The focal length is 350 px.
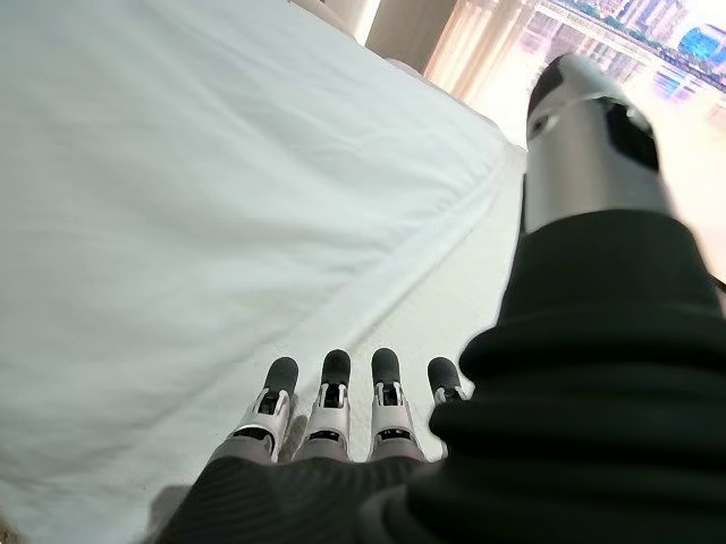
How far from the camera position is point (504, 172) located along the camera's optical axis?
2.144 feet

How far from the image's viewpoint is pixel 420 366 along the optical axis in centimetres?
30.9

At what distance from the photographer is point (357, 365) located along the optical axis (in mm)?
289

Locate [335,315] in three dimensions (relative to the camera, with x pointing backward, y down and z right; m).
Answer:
(-0.314, 0.034, -0.024)

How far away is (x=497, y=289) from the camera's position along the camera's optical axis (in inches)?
16.62

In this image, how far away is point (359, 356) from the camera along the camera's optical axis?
0.29 meters

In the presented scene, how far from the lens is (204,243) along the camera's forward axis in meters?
0.31

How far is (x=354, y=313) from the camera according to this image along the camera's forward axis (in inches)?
12.71

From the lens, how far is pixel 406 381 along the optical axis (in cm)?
29.3

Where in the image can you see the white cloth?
(204, 226)
